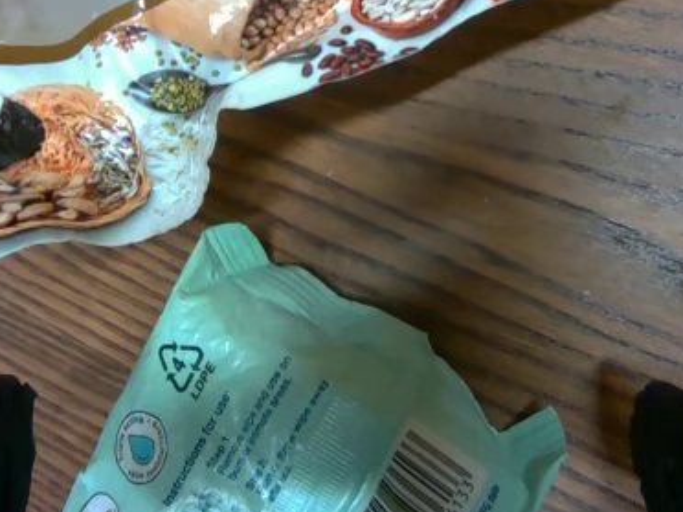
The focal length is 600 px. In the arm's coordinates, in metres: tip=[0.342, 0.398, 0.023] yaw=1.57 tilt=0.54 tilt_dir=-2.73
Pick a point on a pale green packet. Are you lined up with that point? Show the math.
Pale green packet: pixel (300, 417)
Going straight down, the gripper lands at: (358, 395)
Gap right in the image ≈ -0.010 m
Gap up in the image ≈ -0.004 m
Image right, in the arm's axes = (cos(yaw), sin(yaw)) = (cos(1.57), sin(1.57)) = (0.001, 1.000)
Image up, in the arm's axes = (-sin(yaw), cos(yaw)) = (-1.000, 0.001)
Move = gap right × image right + gap up × image up = -0.010 × (0.001, 1.000) + (-0.004) × (-1.000, 0.001) = (0.004, -0.010) m
Goal = tip + move = (0.342, 0.398) + (0.004, -0.010) = (0.346, 0.388) m
Distance to move = √(0.004² + (-0.010)²) = 0.011 m
Lined up (within 0.02 m)? 0.011 < 0.02, so yes
